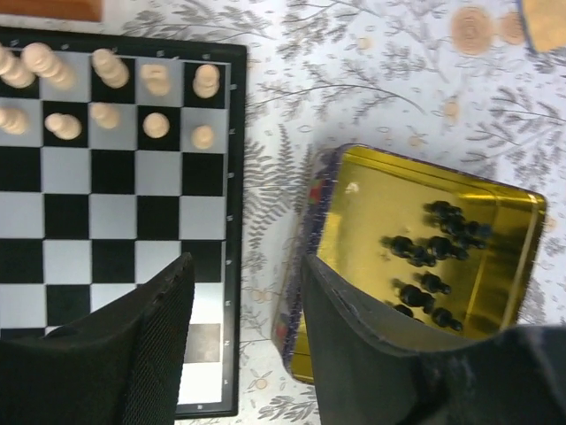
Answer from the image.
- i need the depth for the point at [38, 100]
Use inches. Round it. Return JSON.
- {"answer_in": 10}
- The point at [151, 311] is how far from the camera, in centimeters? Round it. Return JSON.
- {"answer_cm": 9}
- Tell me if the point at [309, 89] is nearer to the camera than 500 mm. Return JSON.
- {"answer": true}
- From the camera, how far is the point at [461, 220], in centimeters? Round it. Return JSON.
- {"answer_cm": 33}
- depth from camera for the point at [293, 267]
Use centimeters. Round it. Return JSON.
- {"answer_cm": 30}
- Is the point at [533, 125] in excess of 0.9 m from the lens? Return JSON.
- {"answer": false}
